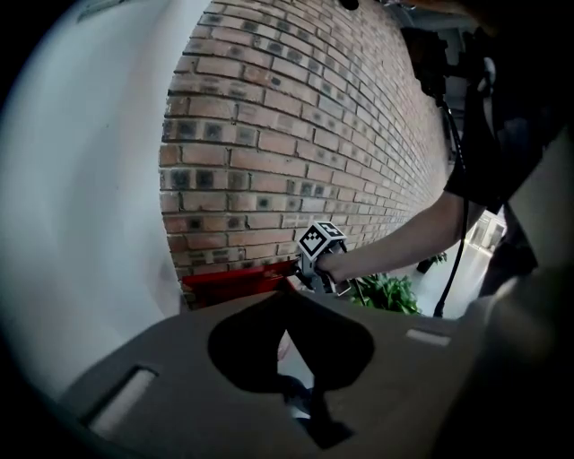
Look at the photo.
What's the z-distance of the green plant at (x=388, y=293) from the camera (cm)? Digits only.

60.3

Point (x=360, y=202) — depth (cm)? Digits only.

64.2

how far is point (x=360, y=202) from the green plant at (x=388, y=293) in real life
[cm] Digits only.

53.6

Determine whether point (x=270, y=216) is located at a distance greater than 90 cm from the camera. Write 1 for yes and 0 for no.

0

